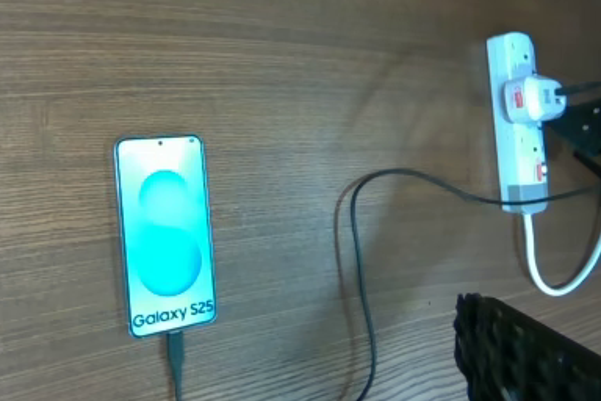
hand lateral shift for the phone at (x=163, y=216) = Left: 0.050 metres
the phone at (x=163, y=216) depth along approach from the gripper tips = 0.248 metres
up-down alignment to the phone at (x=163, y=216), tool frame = Down: 0.149 metres
